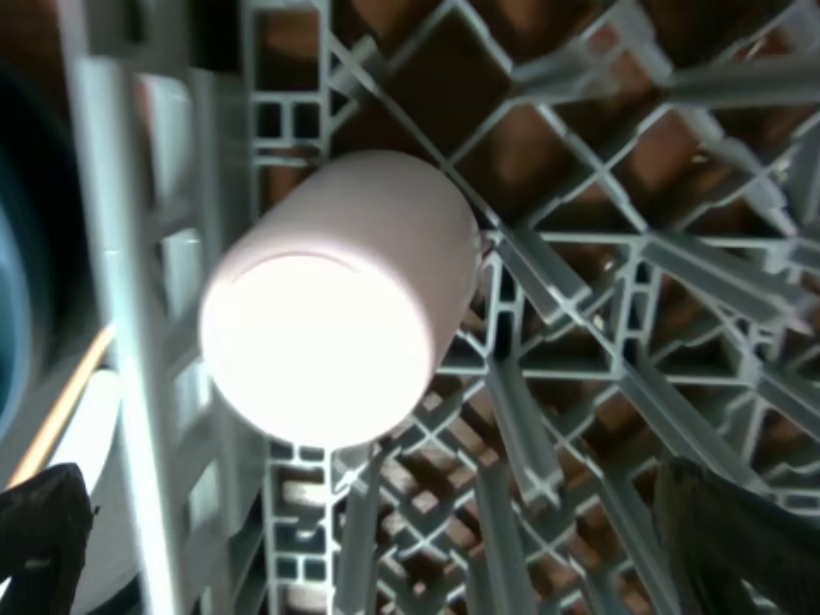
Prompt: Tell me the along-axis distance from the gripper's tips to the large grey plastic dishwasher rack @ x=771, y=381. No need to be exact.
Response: 107 mm

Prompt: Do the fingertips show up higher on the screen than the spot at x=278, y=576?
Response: yes

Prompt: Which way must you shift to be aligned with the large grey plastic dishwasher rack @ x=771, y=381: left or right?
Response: right

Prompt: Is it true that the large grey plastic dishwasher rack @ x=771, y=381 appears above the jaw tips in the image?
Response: yes

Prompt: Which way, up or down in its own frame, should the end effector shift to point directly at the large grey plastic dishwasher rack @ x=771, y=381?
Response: down

